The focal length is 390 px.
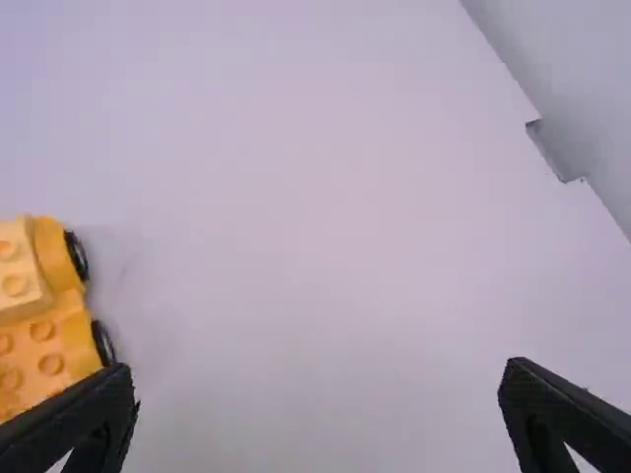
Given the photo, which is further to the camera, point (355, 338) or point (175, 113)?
point (175, 113)

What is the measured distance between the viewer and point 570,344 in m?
0.27

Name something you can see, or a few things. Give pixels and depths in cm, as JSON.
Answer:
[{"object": "studded car", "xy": [44, 345], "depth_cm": 16.7}]

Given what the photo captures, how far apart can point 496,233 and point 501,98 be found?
0.477 feet

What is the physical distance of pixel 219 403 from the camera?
197 millimetres

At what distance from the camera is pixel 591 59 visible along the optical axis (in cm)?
33.4

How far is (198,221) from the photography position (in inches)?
9.05

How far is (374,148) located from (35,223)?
214mm

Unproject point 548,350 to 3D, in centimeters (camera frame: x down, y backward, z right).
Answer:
(7.6, -26.5, 16.1)

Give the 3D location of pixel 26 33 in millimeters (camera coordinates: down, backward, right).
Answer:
(-132, -243, -184)

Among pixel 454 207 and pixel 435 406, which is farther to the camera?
pixel 454 207

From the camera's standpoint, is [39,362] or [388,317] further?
[388,317]

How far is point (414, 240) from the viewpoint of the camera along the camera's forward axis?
268 millimetres

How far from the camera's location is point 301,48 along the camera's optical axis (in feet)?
1.00

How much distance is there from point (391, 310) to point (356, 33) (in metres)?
0.24

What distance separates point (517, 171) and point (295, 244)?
0.21m

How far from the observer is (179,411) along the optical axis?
0.19m

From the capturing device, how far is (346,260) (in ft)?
0.81
